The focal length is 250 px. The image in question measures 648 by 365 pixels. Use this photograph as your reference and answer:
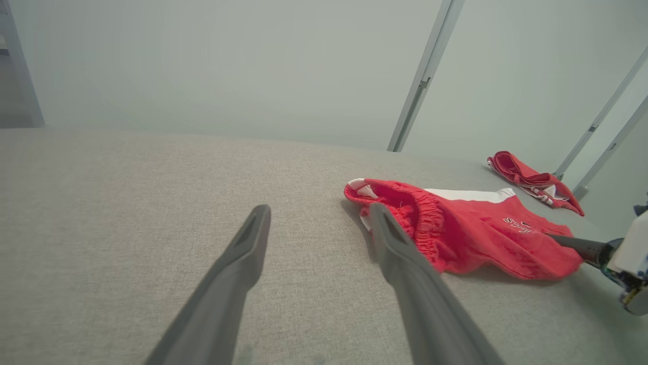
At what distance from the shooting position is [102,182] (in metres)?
0.243

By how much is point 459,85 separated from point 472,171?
1.442 ft

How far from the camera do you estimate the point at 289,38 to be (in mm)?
591

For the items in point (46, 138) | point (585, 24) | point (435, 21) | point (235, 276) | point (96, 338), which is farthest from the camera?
point (585, 24)

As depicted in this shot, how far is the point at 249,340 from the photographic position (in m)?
0.158

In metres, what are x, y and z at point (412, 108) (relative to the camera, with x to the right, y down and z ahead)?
(0.295, -0.282, 0.813)

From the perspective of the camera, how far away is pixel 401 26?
2.125 ft

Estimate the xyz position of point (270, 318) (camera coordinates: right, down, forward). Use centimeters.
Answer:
(-3.7, 8.6, 17.2)

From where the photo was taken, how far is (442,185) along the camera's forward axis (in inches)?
15.77

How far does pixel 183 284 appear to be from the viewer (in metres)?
0.176

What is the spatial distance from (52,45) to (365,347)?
77.2cm

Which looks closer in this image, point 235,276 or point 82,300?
point 235,276

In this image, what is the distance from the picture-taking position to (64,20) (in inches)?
17.79

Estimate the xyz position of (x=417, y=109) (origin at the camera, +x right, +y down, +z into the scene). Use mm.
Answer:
(314, -280, 817)

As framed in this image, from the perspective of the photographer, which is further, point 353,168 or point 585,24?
point 585,24

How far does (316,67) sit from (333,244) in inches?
21.97

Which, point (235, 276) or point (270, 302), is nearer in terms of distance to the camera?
point (235, 276)

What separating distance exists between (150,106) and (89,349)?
61.5 cm

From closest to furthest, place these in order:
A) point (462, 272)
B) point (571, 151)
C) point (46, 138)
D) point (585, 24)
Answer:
1. point (462, 272)
2. point (46, 138)
3. point (585, 24)
4. point (571, 151)

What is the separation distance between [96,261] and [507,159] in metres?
0.683

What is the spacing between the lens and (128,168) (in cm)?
27.3

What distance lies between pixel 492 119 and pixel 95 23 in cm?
117.9

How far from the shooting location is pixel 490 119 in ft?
2.980
